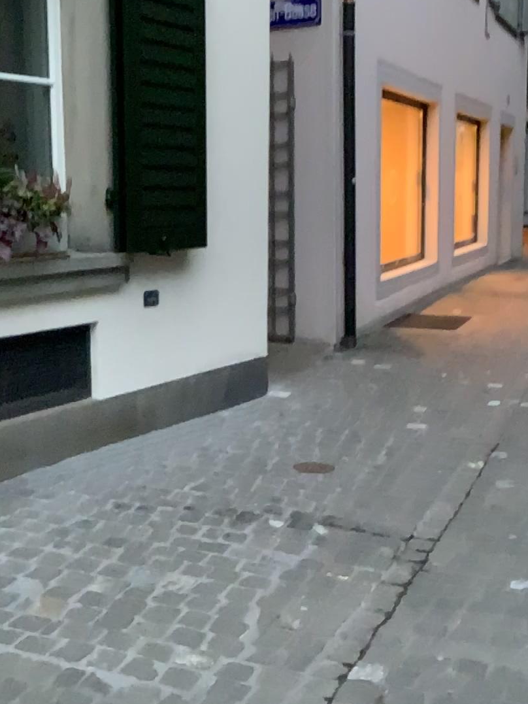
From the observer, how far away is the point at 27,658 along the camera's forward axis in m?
2.78

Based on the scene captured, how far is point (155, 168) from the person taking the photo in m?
4.83

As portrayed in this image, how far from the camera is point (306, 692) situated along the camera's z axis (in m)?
2.66

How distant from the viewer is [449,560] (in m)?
3.46

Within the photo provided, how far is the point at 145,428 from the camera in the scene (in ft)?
15.9

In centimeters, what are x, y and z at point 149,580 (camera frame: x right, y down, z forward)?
(-35, 70, 327)

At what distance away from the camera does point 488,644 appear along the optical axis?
2.87 m

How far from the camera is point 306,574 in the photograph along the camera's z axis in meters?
3.36

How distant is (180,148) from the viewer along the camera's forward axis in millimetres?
4967

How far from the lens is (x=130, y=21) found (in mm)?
4613
